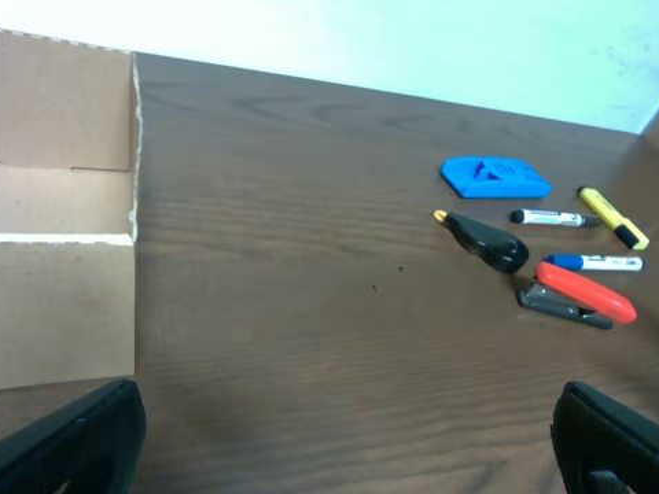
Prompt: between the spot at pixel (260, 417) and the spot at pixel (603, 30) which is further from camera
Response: The spot at pixel (603, 30)

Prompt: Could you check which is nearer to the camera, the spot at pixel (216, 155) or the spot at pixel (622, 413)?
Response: The spot at pixel (622, 413)

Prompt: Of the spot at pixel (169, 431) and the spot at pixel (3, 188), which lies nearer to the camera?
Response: The spot at pixel (169, 431)

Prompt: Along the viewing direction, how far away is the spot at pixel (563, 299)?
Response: Approx. 37.9 centimetres

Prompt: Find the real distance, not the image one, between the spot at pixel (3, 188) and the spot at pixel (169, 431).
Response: Approx. 21.7 centimetres

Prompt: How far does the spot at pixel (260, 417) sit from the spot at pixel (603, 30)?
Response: Approx. 84.3 centimetres

